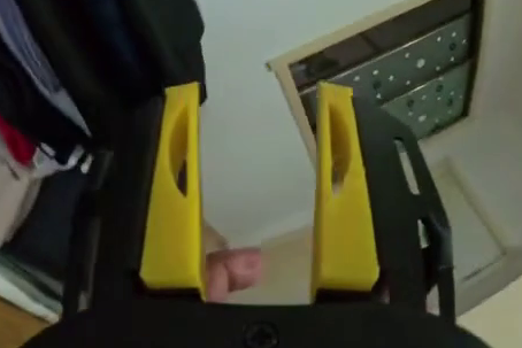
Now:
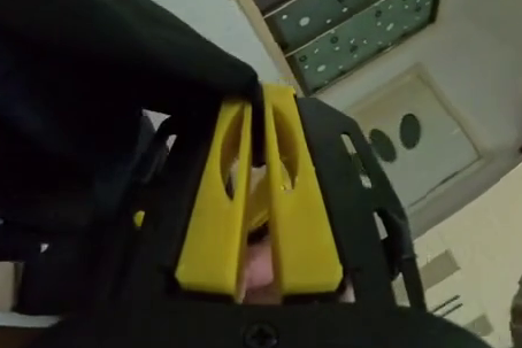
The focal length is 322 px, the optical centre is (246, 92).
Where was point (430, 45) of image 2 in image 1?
[461, 140]
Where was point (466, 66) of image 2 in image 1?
[495, 161]
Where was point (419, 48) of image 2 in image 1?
[448, 143]
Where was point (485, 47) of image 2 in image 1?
[515, 143]
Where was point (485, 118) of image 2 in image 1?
[512, 216]
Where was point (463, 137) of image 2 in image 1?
[489, 234]
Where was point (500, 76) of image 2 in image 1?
out of view
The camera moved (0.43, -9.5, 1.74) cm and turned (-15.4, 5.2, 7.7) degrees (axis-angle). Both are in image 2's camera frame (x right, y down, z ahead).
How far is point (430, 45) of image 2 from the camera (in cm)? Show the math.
Match in image 1: (461, 140)
Lens distortion: too large to triangulate
Estimated depth ≈ 287.6 cm
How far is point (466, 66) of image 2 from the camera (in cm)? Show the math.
Match in image 1: (495, 161)
Lens distortion: too large to triangulate
Estimated depth ≈ 267.7 cm
